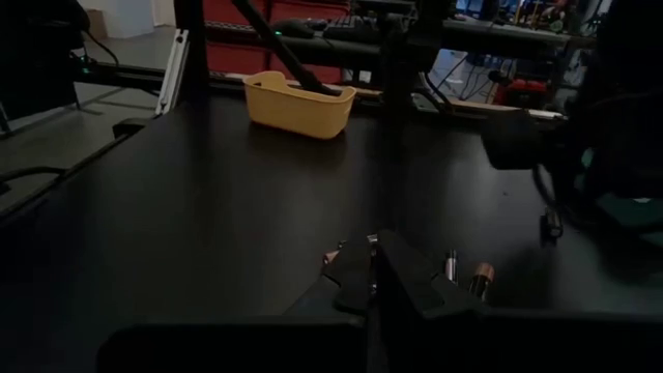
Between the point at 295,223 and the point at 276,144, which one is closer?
the point at 295,223

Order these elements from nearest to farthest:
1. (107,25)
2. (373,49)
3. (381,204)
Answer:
(381,204) → (373,49) → (107,25)

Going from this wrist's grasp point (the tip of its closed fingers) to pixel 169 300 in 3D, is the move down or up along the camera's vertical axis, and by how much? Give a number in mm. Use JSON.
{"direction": "down", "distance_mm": 57}

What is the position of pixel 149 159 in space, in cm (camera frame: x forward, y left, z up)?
(38.5, 21.1, 3.4)

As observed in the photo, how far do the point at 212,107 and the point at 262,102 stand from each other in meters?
0.13

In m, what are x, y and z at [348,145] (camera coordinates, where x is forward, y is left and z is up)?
(0.475, -0.020, 0.060)

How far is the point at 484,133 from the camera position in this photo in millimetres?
292

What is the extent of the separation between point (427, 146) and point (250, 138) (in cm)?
25.5

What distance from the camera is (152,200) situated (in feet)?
1.05

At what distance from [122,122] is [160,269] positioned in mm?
305

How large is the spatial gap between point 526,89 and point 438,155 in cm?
354.5

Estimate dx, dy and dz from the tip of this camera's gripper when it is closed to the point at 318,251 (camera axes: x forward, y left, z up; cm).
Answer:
(17.4, 2.3, -3.4)

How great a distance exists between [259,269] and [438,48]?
449 millimetres

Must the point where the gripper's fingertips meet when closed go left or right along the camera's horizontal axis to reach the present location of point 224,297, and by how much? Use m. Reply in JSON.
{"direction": "left", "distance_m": 0.086}

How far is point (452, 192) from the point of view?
394 millimetres

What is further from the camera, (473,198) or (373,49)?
(373,49)

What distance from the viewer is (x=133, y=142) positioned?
41.6 cm

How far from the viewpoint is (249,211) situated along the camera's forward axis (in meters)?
0.32

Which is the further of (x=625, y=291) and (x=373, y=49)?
(x=373, y=49)

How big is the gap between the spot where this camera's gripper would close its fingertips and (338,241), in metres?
0.19

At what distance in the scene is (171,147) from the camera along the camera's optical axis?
415mm

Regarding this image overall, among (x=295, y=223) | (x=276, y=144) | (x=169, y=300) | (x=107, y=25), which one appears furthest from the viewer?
(x=107, y=25)

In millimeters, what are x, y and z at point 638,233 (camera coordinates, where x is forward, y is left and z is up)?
(342, -311, -46)

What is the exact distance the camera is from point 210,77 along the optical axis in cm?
63.3

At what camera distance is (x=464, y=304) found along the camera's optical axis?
6.1cm

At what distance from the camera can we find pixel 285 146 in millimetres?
449

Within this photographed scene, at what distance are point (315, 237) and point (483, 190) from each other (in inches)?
8.92
